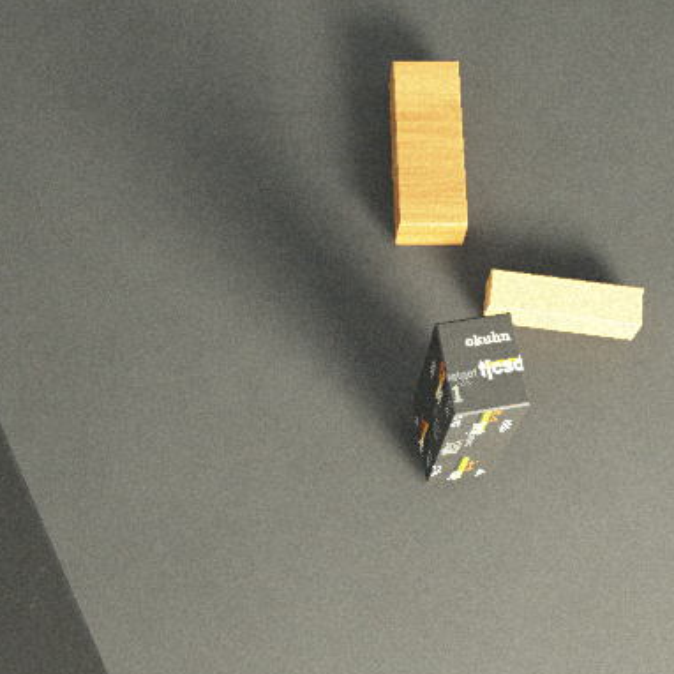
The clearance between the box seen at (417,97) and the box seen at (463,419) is 7.1 cm.
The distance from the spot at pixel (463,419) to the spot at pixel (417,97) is 19.4 cm.
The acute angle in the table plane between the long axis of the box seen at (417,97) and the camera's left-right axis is 89 deg.
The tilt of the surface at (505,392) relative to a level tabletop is 0 deg.
